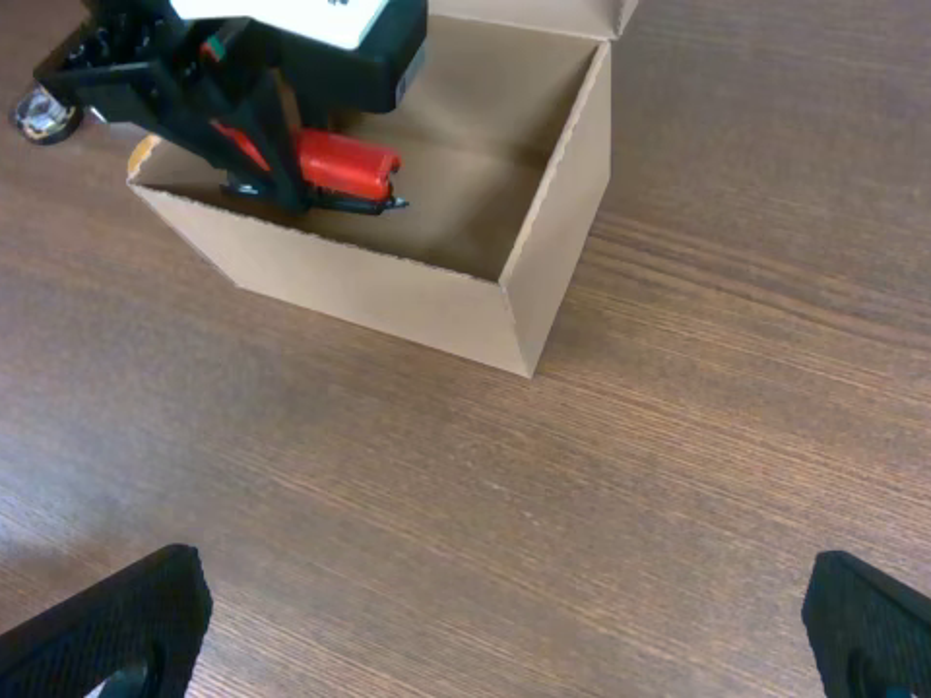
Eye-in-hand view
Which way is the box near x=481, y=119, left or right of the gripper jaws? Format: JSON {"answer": "left"}
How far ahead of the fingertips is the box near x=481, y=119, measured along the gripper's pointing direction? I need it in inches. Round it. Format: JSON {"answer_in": 12}
